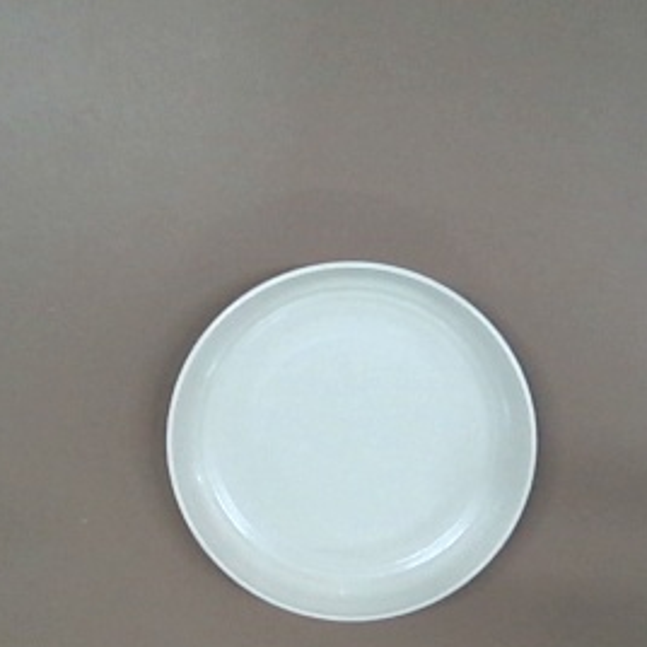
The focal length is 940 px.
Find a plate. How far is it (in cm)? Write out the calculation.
Location: (353, 435)
Edges: (167, 440), (534, 440)
Size in pixels = 534 - 167 = 367 px
Actual size ≈ 19.8 cm
Depth = focal length × actual size / size in pixels = 940 × 19.8 / 367 = 50.7 cm
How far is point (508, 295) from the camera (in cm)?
50.7
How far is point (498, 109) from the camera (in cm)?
48.8
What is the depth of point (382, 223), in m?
0.503
